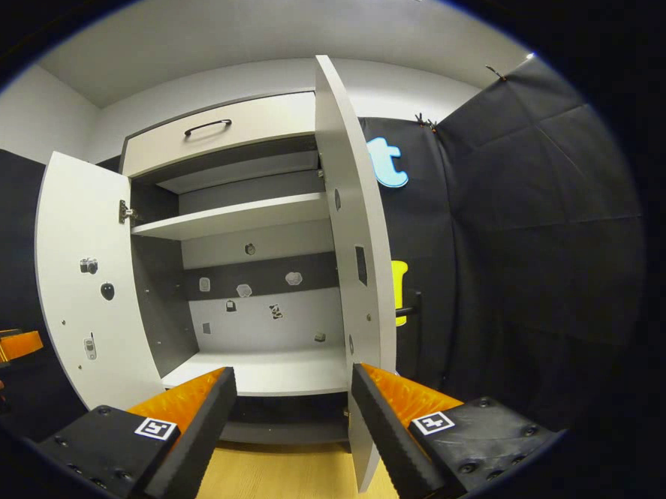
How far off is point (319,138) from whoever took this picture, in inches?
approximately 13.5 inches

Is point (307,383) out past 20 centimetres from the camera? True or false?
true

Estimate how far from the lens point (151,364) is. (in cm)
approximately 33.4 centimetres

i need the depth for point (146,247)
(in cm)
approximately 40.7 centimetres

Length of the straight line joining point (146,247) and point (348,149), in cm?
approximately 48.0 centimetres

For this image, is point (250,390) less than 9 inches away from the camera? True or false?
false

